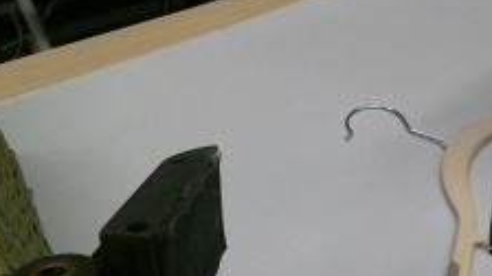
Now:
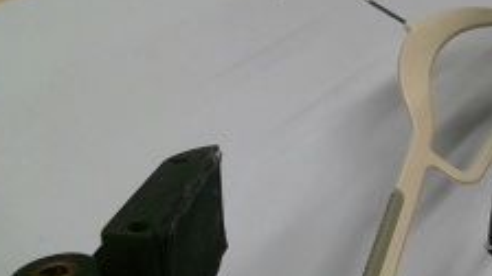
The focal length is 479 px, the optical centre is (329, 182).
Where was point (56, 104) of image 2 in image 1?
[207, 133]
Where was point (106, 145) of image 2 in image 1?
[249, 170]
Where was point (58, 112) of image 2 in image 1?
[209, 140]
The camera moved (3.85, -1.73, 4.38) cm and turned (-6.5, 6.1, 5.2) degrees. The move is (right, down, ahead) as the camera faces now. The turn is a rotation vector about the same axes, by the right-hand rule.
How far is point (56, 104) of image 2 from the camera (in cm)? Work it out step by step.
Match in image 1: (207, 133)
Lens distortion: small
Without the rotation = (207, 133) rotated by (6.5, -6.1, -5.2) degrees = (142, 89)
Disparity in x = 142 - 56 = 86 px
Pixels from centre = 142 - 329 = -187 px
Depth = (focal length * move right - pixels from centre * move ahead) / disparity = (479 * 3.85 - (-187) * 4.38) / 86 = (1844.15 - (-819.06)) / 86 = 2663.21 / 86 = 31.0 cm
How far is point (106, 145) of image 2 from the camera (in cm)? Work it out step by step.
Match in image 1: (249, 170)
Lens distortion: small
Without the rotation = (249, 170) rotated by (6.5, -6.1, -5.2) degrees = (191, 124)
Disparity in x = 191 - 106 = 85 px
Pixels from centre = 191 - 329 = -138 px
Depth = (focal length * move right - pixels from centre * move ahead) / disparity = (479 * 3.85 - (-138) * 4.38) / 85 = (1844.15 - (-604.44)) / 85 = 2448.59 / 85 = 28.8 cm
